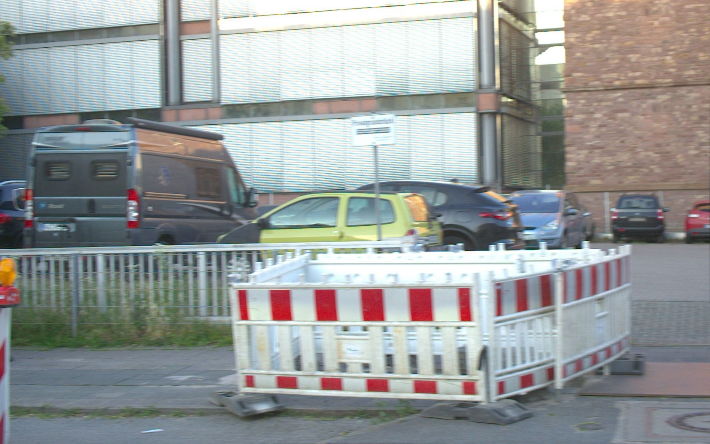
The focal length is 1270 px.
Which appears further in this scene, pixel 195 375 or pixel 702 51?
pixel 702 51

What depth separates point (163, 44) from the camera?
55.6 m

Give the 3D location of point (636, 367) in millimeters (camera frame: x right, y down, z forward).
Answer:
(2529, 1331, 11298)

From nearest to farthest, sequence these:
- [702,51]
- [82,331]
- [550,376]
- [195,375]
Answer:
[550,376] → [195,375] → [82,331] → [702,51]

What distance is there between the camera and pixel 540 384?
32.6 feet

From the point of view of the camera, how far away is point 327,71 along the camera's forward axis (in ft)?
174

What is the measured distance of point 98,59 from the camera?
56735 millimetres

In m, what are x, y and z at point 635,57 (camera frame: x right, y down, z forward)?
(11.02, -6.18, 49.34)

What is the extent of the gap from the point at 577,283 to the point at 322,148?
4342cm

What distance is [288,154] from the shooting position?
53727 millimetres

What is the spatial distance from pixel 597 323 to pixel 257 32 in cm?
4486

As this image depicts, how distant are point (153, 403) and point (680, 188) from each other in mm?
40327

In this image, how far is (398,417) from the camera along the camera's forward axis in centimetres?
995

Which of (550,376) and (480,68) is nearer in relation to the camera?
(550,376)

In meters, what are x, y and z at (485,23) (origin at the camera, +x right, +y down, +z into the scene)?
(5.38, -7.80, 51.33)

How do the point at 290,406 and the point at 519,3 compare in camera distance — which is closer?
the point at 290,406

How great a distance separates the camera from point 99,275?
51.1 feet

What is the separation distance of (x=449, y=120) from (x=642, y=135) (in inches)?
304

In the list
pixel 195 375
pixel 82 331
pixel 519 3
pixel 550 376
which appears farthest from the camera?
pixel 519 3

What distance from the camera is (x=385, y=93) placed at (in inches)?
2060

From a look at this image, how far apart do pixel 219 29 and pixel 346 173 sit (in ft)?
29.3

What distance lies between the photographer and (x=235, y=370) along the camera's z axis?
12.8 metres

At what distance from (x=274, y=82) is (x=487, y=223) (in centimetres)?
3469
